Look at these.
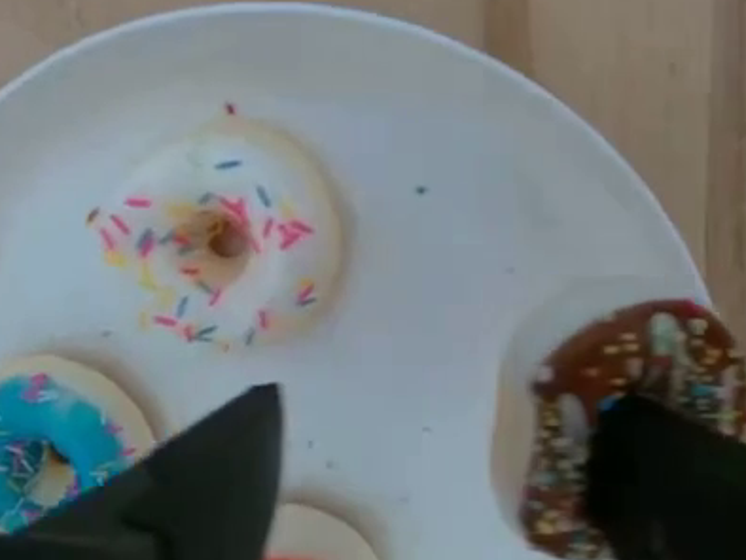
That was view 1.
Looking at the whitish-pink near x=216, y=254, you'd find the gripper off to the right in this shot.
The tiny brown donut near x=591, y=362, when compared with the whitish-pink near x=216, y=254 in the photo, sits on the right.
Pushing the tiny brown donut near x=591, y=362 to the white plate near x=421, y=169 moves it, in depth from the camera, farther
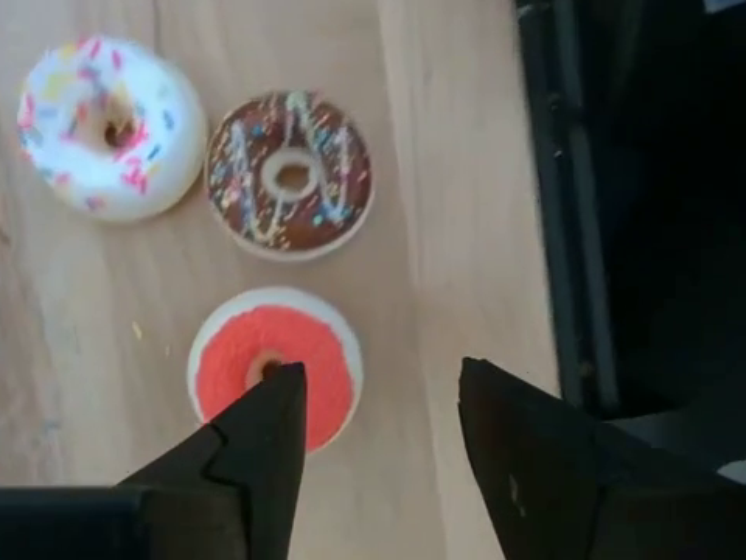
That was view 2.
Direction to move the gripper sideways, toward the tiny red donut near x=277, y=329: left.
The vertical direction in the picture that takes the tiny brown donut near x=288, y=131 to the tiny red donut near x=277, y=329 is down.
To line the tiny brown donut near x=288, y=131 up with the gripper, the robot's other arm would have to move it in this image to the right.
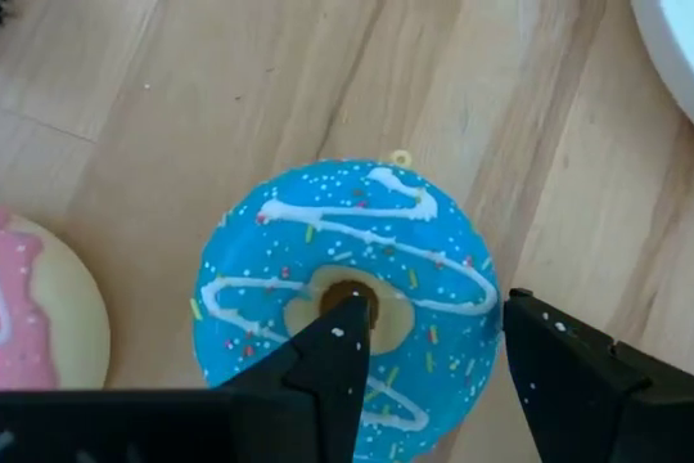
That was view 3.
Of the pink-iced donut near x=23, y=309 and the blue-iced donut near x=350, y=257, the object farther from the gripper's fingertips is the pink-iced donut.
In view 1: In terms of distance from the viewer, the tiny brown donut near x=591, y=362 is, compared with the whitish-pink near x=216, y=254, closer.
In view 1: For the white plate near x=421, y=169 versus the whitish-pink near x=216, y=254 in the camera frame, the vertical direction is up.
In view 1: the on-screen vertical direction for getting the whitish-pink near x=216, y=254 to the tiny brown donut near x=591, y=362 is down
